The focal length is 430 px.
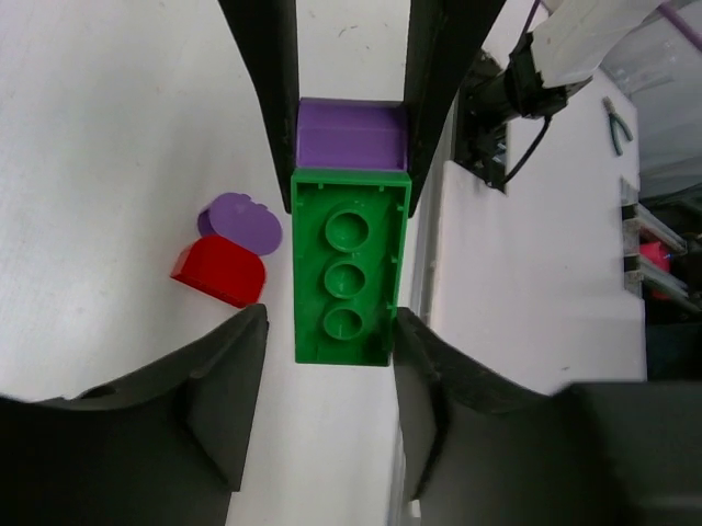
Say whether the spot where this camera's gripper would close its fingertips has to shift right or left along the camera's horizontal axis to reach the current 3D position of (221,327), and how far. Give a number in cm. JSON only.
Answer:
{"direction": "left", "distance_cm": 2.9}

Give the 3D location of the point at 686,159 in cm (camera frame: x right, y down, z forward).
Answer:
(177.4, -55.7, 220.0)

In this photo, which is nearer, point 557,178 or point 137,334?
point 137,334

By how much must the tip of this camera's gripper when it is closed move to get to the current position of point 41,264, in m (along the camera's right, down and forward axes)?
(-0.195, -0.018, 0.133)

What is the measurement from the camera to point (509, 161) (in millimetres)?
628

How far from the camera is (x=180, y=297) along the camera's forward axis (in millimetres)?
333

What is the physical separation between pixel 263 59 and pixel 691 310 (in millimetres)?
1177

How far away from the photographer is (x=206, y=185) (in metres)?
0.357

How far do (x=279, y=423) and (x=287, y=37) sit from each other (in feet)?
1.079

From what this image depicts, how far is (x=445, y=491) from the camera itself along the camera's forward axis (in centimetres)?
7.9

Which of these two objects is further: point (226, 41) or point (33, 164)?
point (226, 41)

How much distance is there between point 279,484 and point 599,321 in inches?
24.58

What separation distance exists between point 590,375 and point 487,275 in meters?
0.301

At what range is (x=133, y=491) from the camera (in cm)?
6.6

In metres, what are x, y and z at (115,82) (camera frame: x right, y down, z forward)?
(-0.173, -0.141, 0.326)

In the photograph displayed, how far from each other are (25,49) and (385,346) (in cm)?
32.9

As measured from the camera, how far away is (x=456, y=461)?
0.233ft

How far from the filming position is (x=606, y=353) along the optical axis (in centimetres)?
73.4

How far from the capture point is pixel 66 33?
310 millimetres

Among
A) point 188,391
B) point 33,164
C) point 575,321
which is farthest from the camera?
point 575,321

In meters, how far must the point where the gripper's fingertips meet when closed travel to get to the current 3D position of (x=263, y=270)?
0.203

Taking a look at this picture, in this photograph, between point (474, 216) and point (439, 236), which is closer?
point (439, 236)

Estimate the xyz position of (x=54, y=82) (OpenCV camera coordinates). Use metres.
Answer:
(-0.204, -0.131, 0.301)

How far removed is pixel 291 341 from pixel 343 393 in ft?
0.251

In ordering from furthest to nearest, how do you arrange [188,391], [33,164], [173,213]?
[173,213]
[33,164]
[188,391]

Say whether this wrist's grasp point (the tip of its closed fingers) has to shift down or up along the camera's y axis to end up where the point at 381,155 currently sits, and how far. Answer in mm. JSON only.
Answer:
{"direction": "up", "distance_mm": 48}

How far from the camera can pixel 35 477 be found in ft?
0.159
